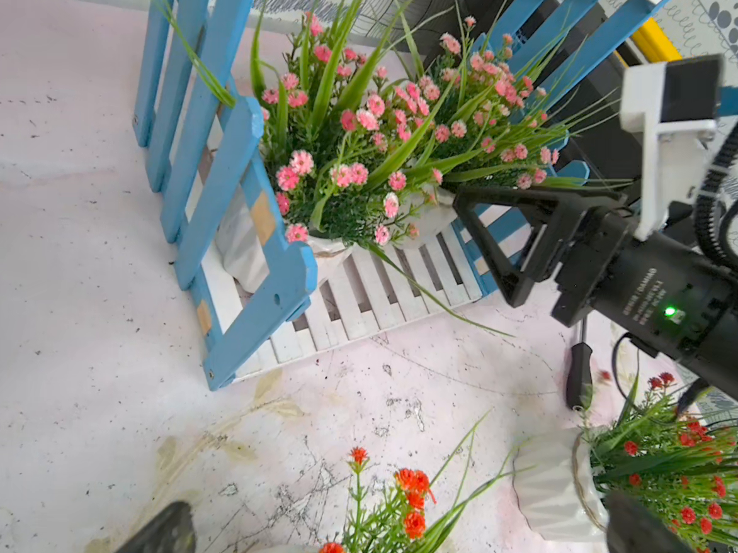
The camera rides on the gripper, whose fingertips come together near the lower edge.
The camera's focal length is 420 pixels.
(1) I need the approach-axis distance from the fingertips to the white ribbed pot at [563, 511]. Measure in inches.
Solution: about 7.0 in
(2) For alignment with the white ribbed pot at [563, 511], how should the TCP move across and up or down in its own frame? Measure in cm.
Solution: right: 13.6 cm, down: 23.4 cm
